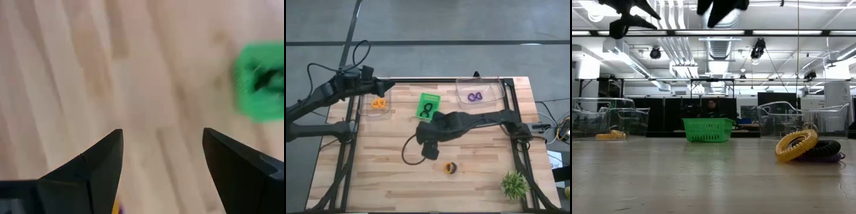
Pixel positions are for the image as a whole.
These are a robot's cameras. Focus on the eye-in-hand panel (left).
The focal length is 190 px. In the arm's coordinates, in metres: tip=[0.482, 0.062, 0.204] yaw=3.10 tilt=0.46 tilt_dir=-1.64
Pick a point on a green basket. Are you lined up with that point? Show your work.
Green basket: pixel (283, 80)
Spot straight below the gripper: (153, 130)
Error right in the picture ≈ 0.229 m
Error up in the picture ≈ 0.088 m
Picture right, in the arm's axes = (cos(yaw), sin(yaw)) = (cos(3.10), sin(3.10)) = (-0.999, 0.042)
Picture up, in the arm's axes = (-sin(yaw), cos(yaw)) = (-0.042, -0.999)
Move = error right × picture right + error up × picture up = 0.229 × (-0.999, 0.042) + 0.088 × (-0.042, -0.999) = (-0.232, -0.078) m
New position = tip + move = (0.482, 0.062) + (-0.232, -0.078) = (0.250, -0.016) m
Length of the move = √((-0.232)² + (-0.078)²) = 0.245 m
Lined up (within 0.02 m)? 0.245 ≥ 0.02, so no
